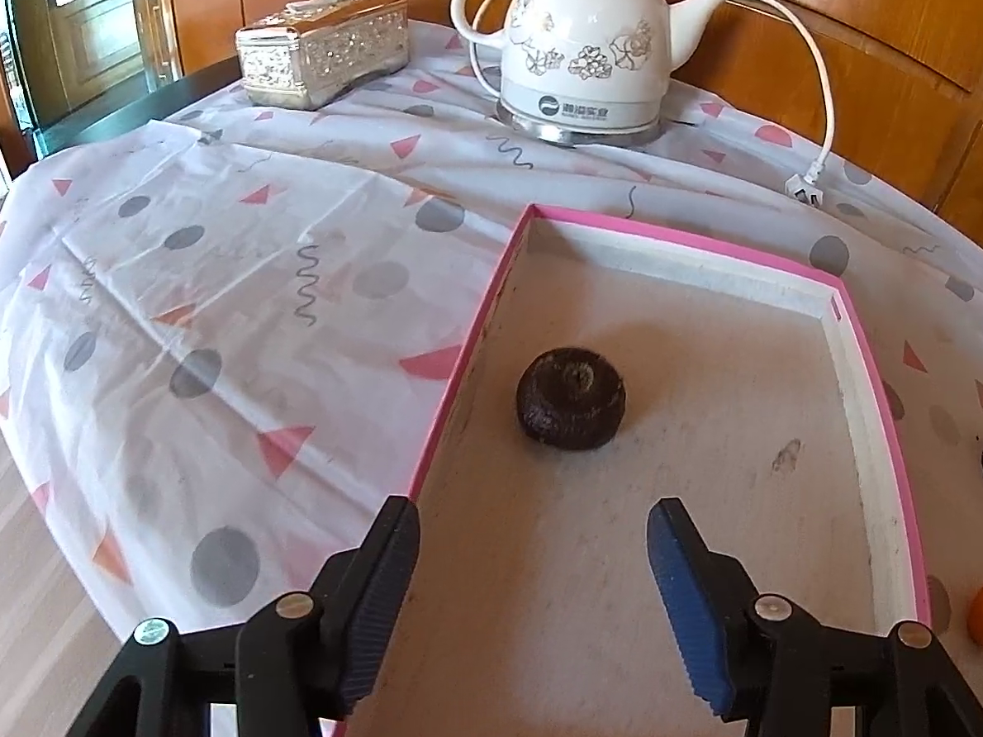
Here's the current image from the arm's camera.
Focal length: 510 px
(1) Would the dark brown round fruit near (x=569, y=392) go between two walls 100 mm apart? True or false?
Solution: True.
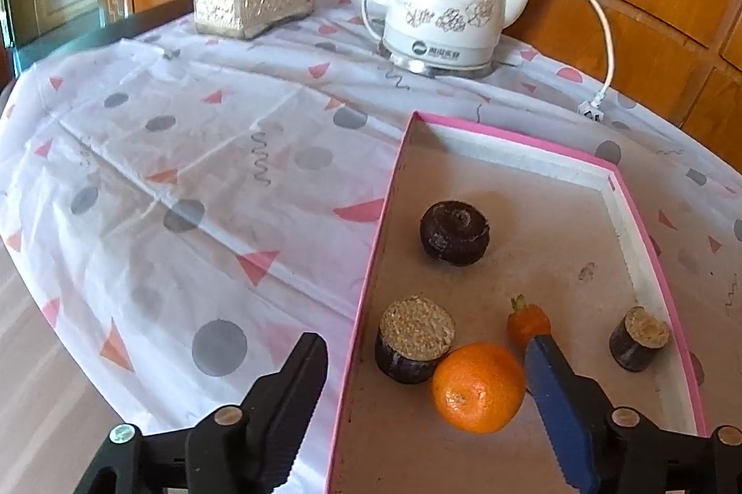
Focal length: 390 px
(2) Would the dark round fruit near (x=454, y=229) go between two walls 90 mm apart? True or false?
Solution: True.
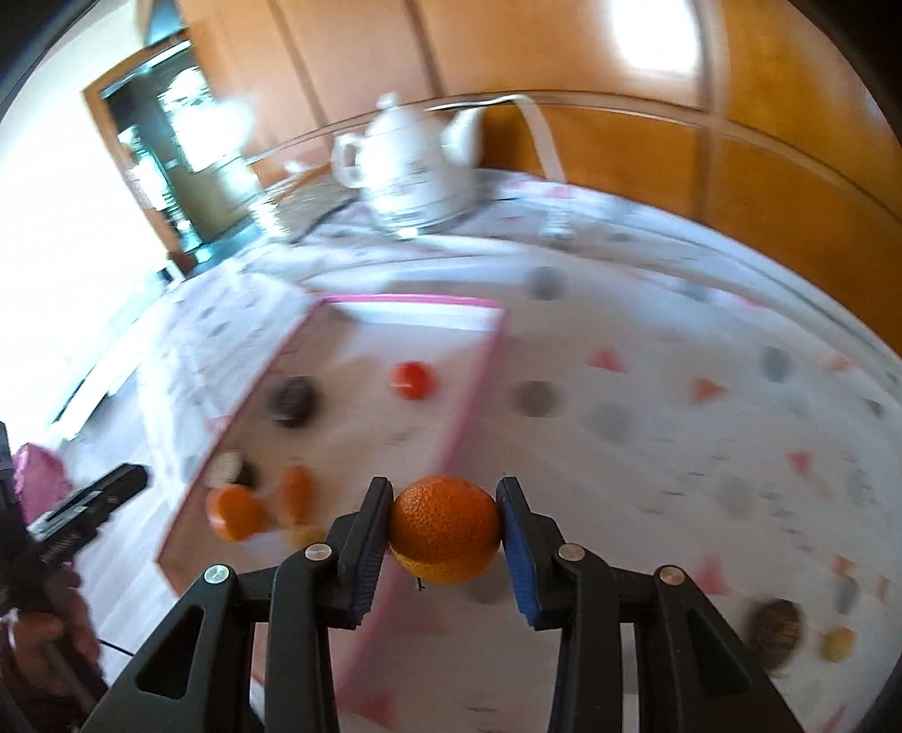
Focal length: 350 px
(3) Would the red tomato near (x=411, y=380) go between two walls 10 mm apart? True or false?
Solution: False.
